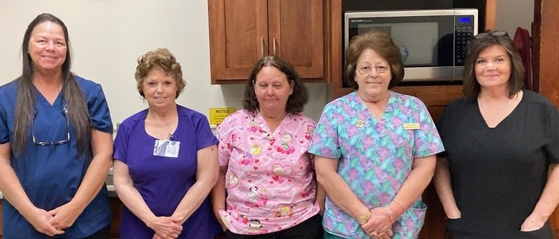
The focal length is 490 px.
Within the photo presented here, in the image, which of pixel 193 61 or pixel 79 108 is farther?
pixel 193 61

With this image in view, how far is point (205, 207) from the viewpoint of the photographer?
1.92 meters

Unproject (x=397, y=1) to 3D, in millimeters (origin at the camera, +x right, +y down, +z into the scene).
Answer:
(558, -555, 2309)

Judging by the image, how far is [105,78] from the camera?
8.93 feet

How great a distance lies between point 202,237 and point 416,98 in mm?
983

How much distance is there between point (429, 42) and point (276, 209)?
97cm

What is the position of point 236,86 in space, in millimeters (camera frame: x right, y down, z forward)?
(-238, -184, 2717)

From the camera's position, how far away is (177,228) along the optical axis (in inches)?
70.6

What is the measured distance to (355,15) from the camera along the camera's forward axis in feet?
6.82

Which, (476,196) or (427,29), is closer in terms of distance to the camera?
(476,196)

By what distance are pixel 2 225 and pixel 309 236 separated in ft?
3.92

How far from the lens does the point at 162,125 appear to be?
1.86 meters

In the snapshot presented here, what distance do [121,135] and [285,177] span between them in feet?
2.11

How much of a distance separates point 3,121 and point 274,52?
116cm

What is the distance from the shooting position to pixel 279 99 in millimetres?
1896

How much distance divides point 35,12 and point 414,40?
201 cm

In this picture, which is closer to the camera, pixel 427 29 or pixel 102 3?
pixel 427 29

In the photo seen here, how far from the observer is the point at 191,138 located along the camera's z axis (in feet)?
6.07

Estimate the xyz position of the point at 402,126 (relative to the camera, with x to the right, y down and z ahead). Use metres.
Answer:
(0.44, 0.02, 1.76)

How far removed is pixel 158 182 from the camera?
1.81 meters

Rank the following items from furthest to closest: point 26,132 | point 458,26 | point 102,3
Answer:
point 102,3, point 458,26, point 26,132

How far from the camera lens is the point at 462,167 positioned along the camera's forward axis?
5.83 feet

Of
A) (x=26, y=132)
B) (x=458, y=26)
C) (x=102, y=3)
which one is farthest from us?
(x=102, y=3)
